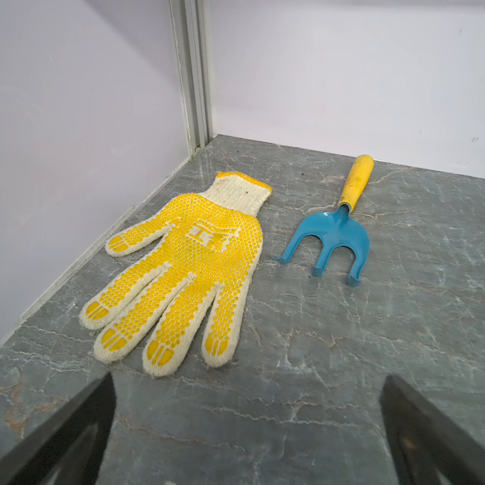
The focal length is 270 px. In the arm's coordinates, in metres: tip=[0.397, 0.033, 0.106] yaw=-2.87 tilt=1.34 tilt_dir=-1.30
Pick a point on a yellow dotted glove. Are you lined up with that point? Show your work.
Yellow dotted glove: pixel (180, 269)
Spot straight below the gripper: (239, 466)
Error right in the picture ≈ -0.055 m
Error up in the picture ≈ 0.136 m
Picture right, in the arm's axes = (cos(yaw), sin(yaw)) = (cos(-2.87), sin(-2.87)) = (-0.963, -0.268)
Picture up, in the arm's axes = (-sin(yaw), cos(yaw)) = (0.268, -0.963)
Move = error right · picture right + error up · picture up = -0.055 · (-0.963, -0.268) + 0.136 · (0.268, -0.963) = (0.089, -0.116) m
Goal = tip + move = (0.397, 0.033) + (0.089, -0.116) = (0.486, -0.083) m
Length of the move = √(0.089² + (-0.116)²) = 0.146 m
Lined up (within 0.02 m)? 0.146 ≥ 0.02, so no
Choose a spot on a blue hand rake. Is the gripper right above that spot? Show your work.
Blue hand rake: pixel (336, 235)
Spot straight below the gripper: (239, 466)
Error right in the picture ≈ 0.097 m
Error up in the picture ≈ 0.171 m
Picture right, in the arm's axes = (cos(yaw), sin(yaw)) = (cos(-2.87), sin(-2.87)) = (-0.963, -0.268)
Picture up, in the arm's axes = (-sin(yaw), cos(yaw)) = (0.268, -0.963)
Move = error right · picture right + error up · picture up = 0.097 · (-0.963, -0.268) + 0.171 · (0.268, -0.963) = (-0.048, -0.191) m
Goal = tip + move = (0.397, 0.033) + (-0.048, -0.191) = (0.349, -0.158) m
Length of the move = √((-0.048)² + (-0.191)²) = 0.197 m
Lined up (within 0.02 m)? 0.197 ≥ 0.02, so no
